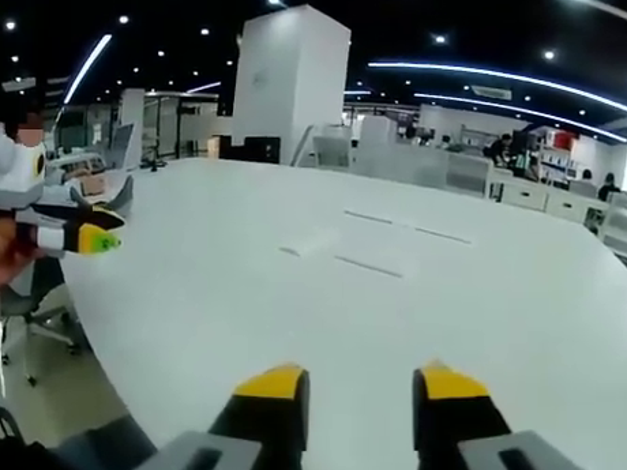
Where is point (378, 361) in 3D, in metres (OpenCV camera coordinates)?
(0.054, 0.112, 0.231)

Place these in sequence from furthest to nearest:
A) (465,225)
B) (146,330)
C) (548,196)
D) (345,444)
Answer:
(548,196)
(465,225)
(146,330)
(345,444)

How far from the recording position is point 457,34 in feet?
10.031

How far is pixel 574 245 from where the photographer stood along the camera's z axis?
0.538 meters

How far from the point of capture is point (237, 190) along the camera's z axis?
89.3 cm

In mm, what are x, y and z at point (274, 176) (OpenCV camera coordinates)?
(-169, -247, 1207)

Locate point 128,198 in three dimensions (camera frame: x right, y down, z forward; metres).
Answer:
(-0.430, -0.081, 0.563)

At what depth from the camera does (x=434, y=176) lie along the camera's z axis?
123.9 cm

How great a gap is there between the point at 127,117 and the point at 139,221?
24.025 ft

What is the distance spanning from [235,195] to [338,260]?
0.491 m

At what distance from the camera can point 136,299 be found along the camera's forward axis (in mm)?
296

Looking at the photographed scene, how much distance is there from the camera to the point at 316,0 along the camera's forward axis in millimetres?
2657

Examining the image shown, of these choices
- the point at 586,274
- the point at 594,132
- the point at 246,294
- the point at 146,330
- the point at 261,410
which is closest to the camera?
the point at 261,410

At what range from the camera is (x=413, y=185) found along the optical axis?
3.918 ft

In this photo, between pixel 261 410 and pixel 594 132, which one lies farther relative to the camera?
pixel 594 132

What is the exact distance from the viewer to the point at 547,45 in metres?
2.309

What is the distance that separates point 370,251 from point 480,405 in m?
0.405

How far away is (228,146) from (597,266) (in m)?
3.818

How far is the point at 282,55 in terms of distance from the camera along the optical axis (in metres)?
2.749

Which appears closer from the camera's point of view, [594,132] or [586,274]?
[586,274]

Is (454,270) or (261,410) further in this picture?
(454,270)

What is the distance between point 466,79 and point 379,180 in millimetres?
5008

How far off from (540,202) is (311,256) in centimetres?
231.2
